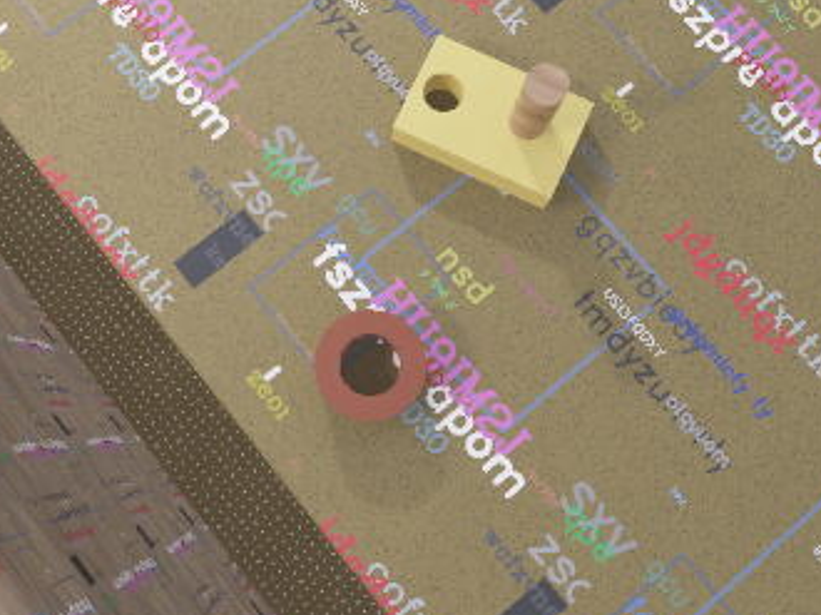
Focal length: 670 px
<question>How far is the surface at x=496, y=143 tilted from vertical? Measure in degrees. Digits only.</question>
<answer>90</answer>
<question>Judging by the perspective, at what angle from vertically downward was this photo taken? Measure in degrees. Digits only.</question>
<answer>10</answer>
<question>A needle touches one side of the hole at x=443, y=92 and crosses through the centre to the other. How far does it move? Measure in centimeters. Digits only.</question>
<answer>2.2</answer>
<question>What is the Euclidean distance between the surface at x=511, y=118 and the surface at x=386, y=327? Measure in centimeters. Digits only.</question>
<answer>12.8</answer>
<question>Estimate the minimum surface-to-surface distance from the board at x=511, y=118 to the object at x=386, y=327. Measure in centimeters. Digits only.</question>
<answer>9.2</answer>
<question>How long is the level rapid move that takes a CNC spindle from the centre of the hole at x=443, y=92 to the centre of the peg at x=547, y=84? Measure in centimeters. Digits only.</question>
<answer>4.8</answer>
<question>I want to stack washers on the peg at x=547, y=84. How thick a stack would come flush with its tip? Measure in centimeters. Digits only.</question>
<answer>4.0</answer>
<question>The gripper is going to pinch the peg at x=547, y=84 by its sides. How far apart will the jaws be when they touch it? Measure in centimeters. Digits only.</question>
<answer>2.2</answer>
